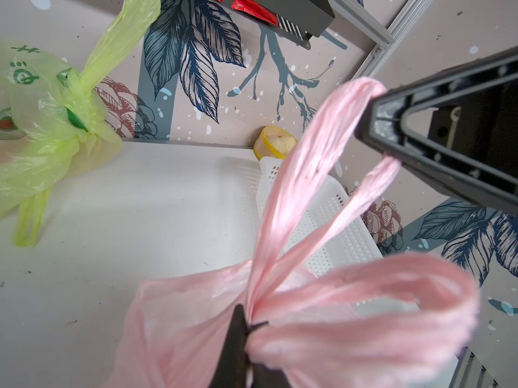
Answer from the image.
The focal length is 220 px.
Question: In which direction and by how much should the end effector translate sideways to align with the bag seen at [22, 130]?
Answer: 23.8 cm to the left

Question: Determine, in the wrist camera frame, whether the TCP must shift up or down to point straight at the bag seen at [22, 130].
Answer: up

